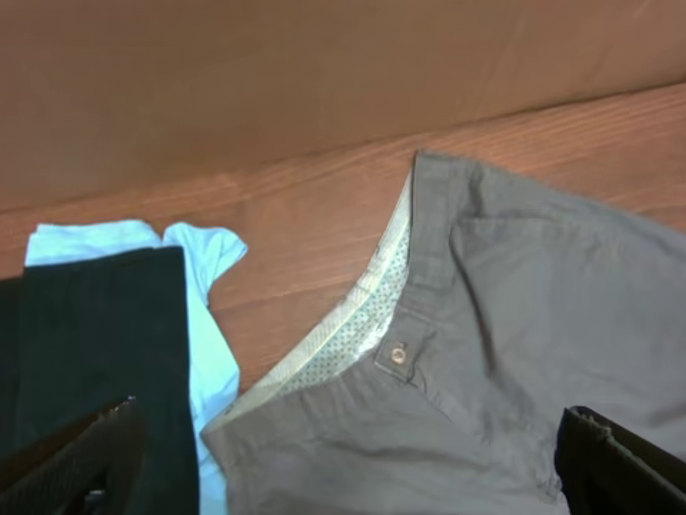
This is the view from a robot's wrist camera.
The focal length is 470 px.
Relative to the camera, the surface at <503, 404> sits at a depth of 0.457 m.
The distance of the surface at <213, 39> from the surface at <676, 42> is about 0.499 m.
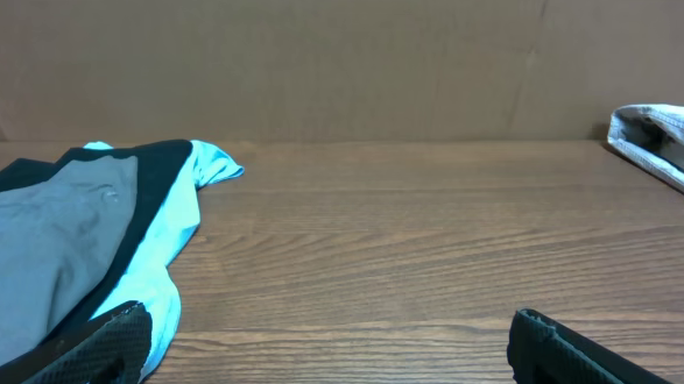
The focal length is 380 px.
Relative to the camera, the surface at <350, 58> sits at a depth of 0.555 m.
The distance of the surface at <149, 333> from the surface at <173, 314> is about 0.222 m.
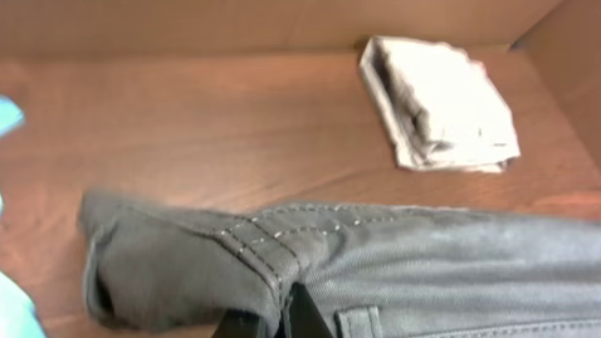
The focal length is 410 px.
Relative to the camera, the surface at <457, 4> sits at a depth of 0.812 m.
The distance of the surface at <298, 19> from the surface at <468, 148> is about 0.404 m.
